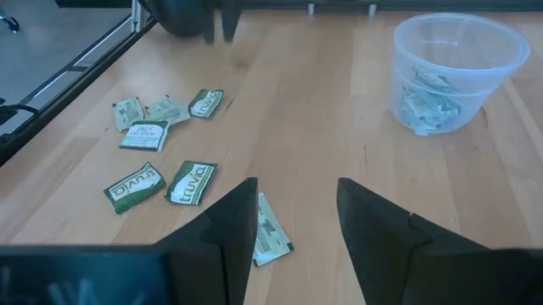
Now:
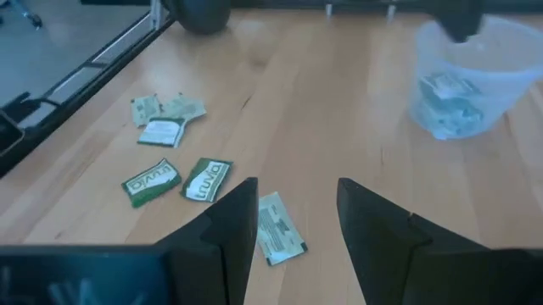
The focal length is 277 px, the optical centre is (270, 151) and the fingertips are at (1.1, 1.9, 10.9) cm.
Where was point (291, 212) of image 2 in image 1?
[277, 212]
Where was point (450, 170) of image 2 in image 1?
[431, 166]
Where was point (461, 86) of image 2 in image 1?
[437, 83]
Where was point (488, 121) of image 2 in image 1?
[466, 115]
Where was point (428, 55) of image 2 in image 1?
[407, 53]
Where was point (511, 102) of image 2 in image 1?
[486, 96]
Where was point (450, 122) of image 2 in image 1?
[430, 118]
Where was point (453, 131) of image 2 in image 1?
[434, 127]
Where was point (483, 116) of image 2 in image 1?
[460, 110]
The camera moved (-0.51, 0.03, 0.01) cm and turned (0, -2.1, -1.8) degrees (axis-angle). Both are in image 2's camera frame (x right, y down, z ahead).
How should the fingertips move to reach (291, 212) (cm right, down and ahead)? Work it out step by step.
In image 1: (277, 212)
Lens distortion: small
With the camera's turn undone = (277, 212) rotated by (0, 2.1, 1.8) degrees = (285, 212)
Shift in x = 285 - 291 = -6 px, too small to triangulate
Depth by eye: about 24.1 cm
Right of the camera = (x - centre x) * depth / focal length = (291 - 270) * 24.1 / 277 = 1.8 cm
Down from the camera = (y - centre y) * depth / focal length = (212 - 151) * 24.1 / 277 = 5.3 cm
From the fingertips = (right, down, depth) - fingertips = (1.8, 5.3, 24.1) - (1.1, 1.9, 10.9) = (0.7, 3.4, 13.2) cm
Between the fingers? no
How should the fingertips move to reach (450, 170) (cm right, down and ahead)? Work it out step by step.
In image 1: (431, 166)
Lens distortion: small
With the camera's turn undone = (431, 166) rotated by (0, 2.1, 1.8) degrees = (444, 172)
Shift in x = 444 - 450 = -6 px, too small to triangulate
Depth by eye: about 25.5 cm
Right of the camera = (x - centre x) * depth / focal length = (450 - 270) * 25.5 / 277 = 16.6 cm
Down from the camera = (y - centre y) * depth / focal length = (170 - 151) * 25.5 / 277 = 1.7 cm
From the fingertips = (right, down, depth) - fingertips = (16.6, 1.7, 25.5) - (1.1, 1.9, 10.9) = (15.5, -0.2, 14.6) cm
Between the fingers? no
